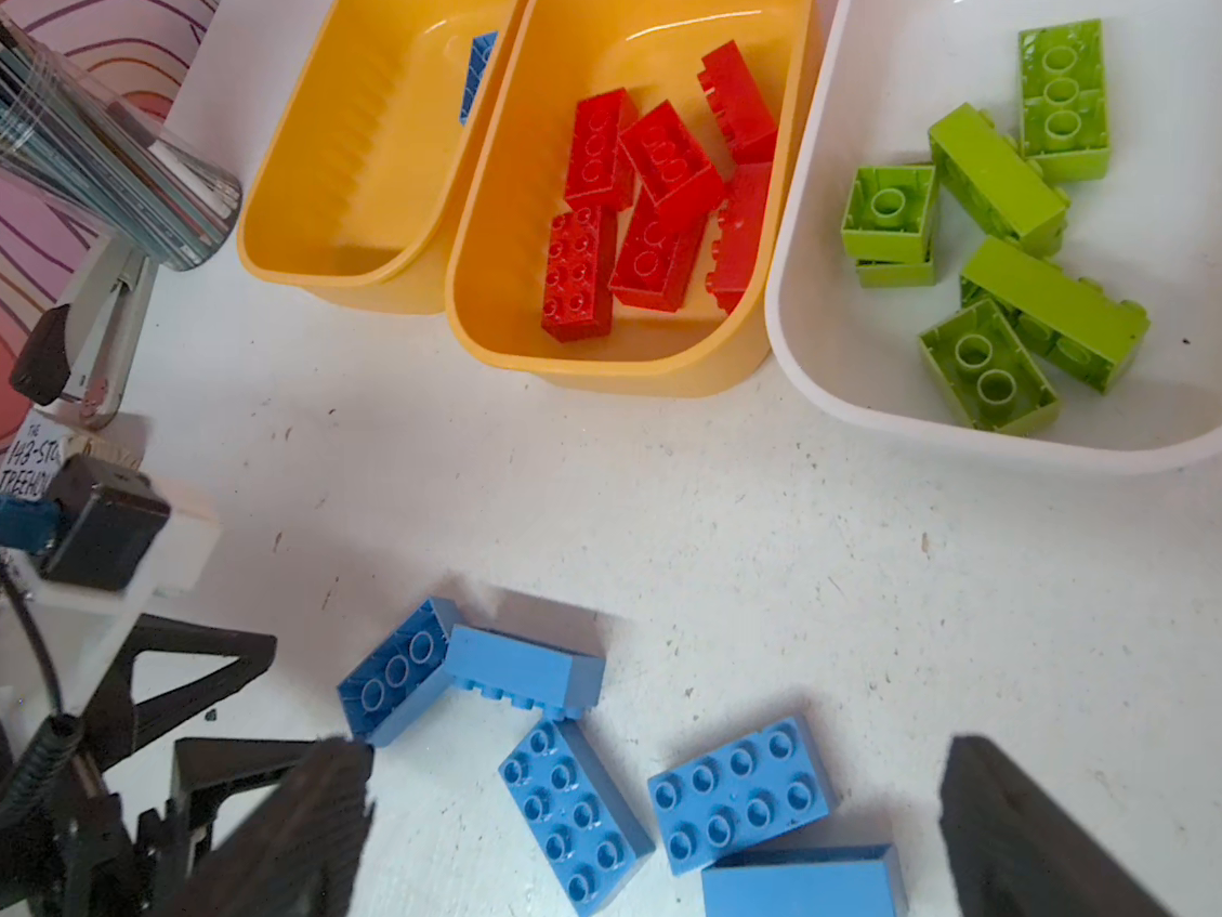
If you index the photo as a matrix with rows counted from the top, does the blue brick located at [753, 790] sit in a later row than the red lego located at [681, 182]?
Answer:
yes
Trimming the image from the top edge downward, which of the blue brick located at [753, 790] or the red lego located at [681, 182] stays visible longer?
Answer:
the blue brick
